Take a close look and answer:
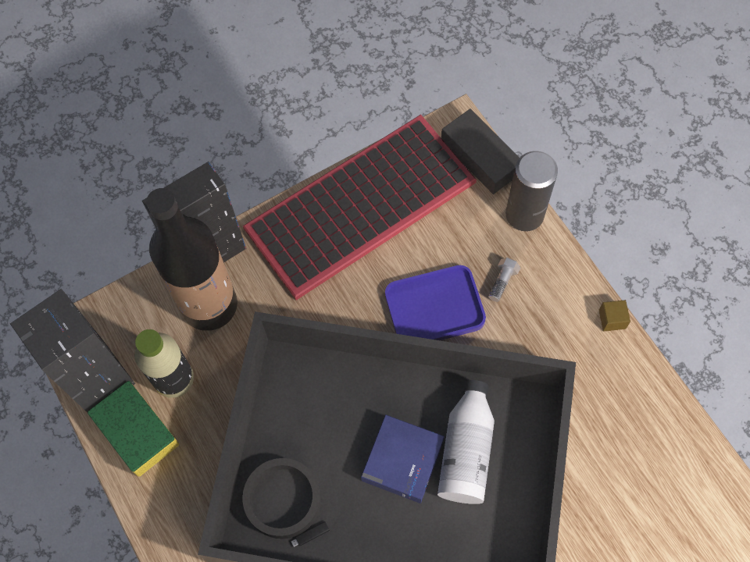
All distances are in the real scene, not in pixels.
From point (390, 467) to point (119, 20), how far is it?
5.678 ft

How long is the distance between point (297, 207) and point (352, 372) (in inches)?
9.65

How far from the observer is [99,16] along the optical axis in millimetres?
2567

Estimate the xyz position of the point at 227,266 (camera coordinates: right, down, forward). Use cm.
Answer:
(-19.9, -2.0, 137.1)

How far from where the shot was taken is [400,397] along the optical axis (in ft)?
4.24

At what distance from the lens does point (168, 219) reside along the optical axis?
1.09 metres

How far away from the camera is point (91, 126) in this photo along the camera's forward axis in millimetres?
2443

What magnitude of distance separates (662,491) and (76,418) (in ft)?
2.42

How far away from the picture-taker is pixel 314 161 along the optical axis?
239.3 centimetres

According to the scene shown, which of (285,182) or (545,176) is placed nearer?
(545,176)

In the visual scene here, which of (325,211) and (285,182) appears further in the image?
(285,182)

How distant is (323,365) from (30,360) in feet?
3.73

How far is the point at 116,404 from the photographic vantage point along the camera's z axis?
1.26 metres

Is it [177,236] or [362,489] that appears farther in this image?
[362,489]

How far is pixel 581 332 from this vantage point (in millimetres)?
1324

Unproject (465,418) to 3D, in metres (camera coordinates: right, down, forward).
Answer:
(0.109, 0.167, 1.225)

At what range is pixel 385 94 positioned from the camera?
96.92 inches
